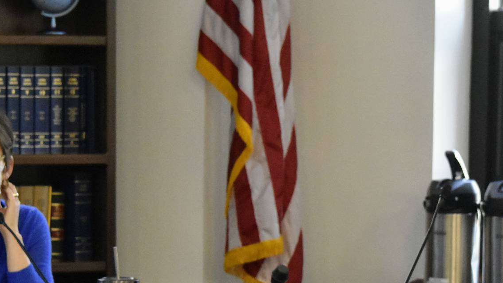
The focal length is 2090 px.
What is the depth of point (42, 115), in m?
7.312
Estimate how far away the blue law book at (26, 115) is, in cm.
728.9
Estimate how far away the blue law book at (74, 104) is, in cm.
734.8
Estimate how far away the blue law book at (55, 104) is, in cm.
732.8
